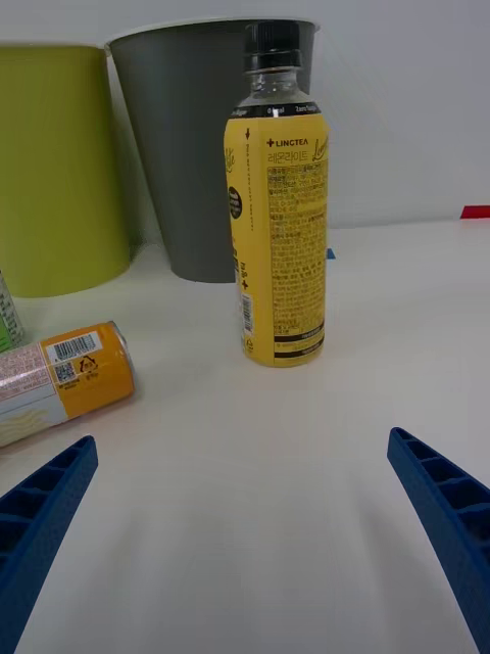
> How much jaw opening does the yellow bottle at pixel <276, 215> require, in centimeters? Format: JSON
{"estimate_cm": 6.0}
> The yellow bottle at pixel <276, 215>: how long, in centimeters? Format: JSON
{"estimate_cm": 20.2}
